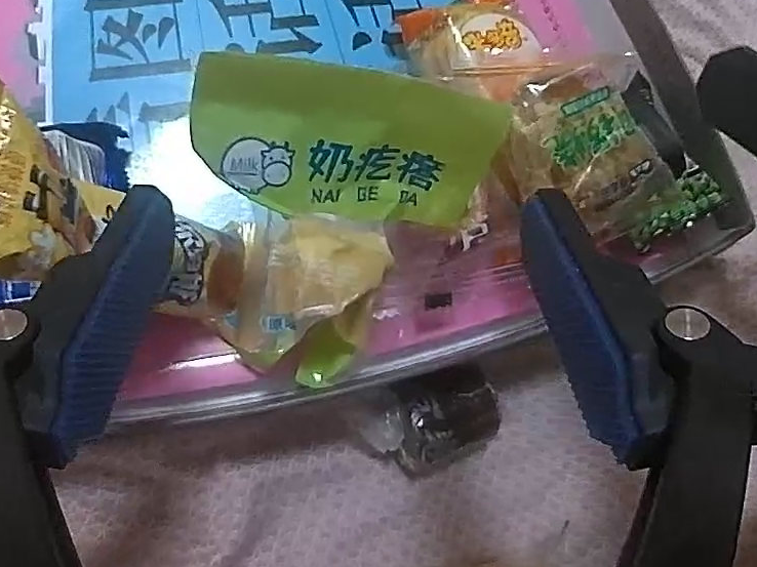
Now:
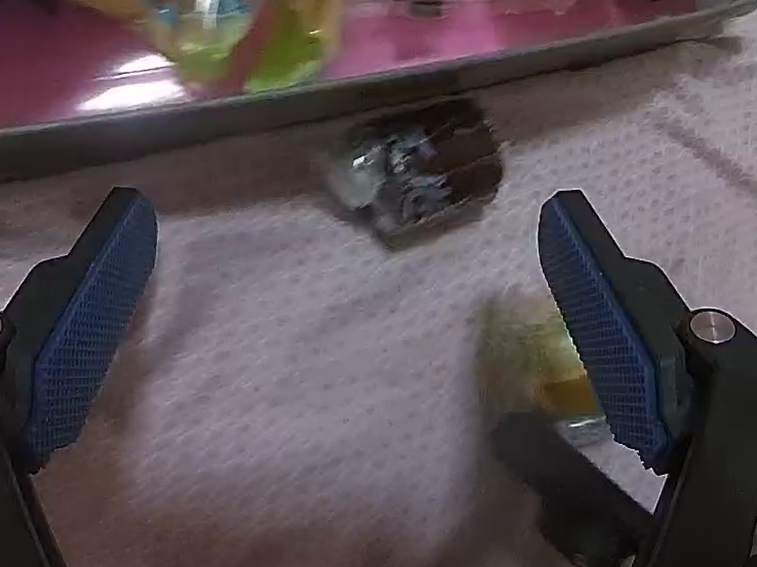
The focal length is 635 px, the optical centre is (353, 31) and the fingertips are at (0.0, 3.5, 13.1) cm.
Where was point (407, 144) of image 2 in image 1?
[424, 409]
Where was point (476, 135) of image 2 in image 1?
[480, 396]
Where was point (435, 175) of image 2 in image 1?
[444, 431]
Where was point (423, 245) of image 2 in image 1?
[438, 473]
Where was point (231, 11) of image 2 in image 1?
[282, 327]
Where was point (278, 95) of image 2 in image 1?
[322, 394]
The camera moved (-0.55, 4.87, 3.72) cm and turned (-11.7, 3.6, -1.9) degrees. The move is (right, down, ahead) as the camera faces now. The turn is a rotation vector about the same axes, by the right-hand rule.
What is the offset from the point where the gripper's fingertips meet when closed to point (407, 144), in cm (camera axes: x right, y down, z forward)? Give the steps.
In image 1: (424, 409)
Lens distortion: too large to triangulate
Depth: about 13.9 cm
Right of the camera = (x - centre x) * depth / focal length = (407 - 353) * 13.9 / 635 = 1.2 cm
Down from the camera = (y - centre y) * depth / focal length = (144 - 31) * 13.9 / 635 = 2.5 cm
Offset = (right, down, depth) - fingertips = (1.2, 2.5, 13.9) - (0.0, 3.5, 13.1) = (1.2, -1.0, 0.8) cm
Would the fingertips close on that exact spot? maybe
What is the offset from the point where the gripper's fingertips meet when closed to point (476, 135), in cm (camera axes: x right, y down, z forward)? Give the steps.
In image 1: (480, 396)
Lens distortion: too large to triangulate
Depth: about 14.4 cm
Right of the camera = (x - centre x) * depth / focal length = (476 - 353) * 14.4 / 635 = 2.8 cm
Down from the camera = (y - centre y) * depth / focal length = (135 - 31) * 14.4 / 635 = 2.4 cm
Offset = (right, down, depth) - fingertips = (2.8, 2.4, 14.4) - (0.0, 3.5, 13.1) = (2.8, -1.1, 1.3) cm
Would the fingertips close on that exact spot? no
